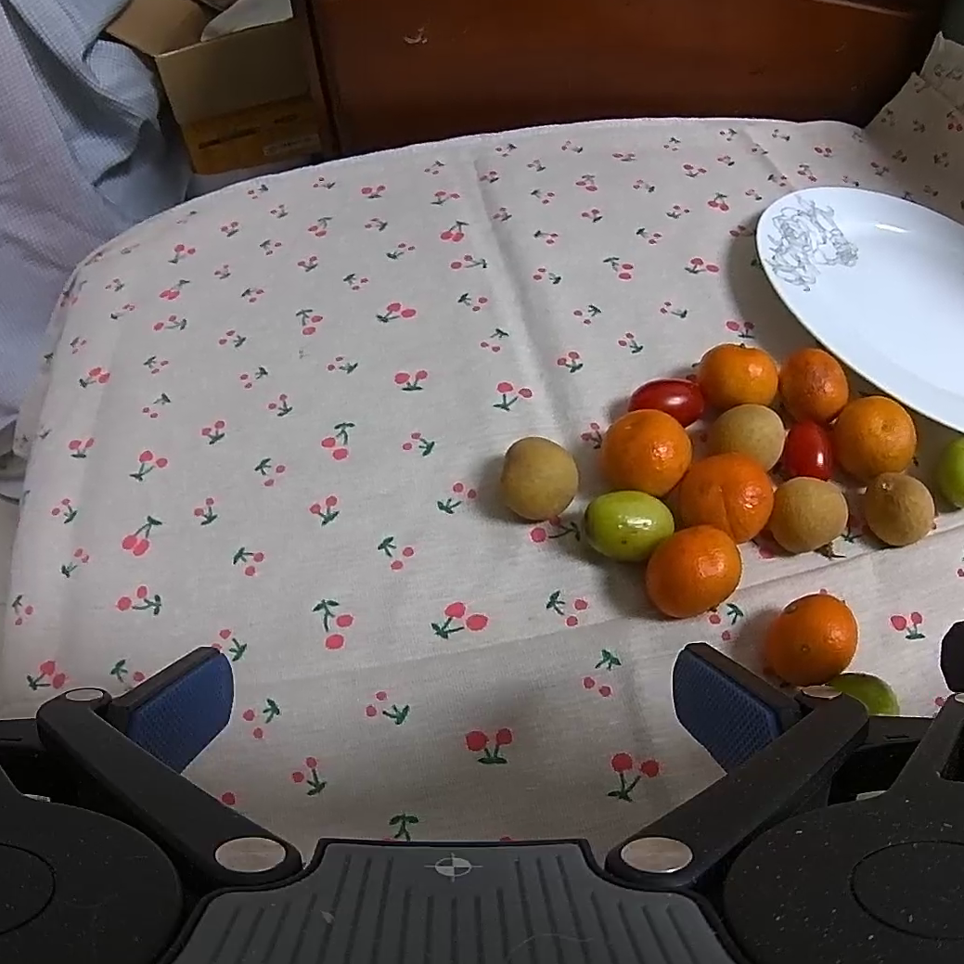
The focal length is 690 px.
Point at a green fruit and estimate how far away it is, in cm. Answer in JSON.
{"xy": [626, 525], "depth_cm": 21.9}
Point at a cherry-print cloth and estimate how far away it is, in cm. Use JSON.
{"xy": [286, 392], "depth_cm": 29.2}
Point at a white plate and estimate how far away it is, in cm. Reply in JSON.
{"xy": [925, 307], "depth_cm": 29.3}
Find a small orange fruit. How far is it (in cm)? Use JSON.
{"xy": [812, 638], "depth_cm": 18.6}
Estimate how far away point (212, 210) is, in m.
0.378
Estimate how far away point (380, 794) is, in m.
0.193
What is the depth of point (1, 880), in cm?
4.8
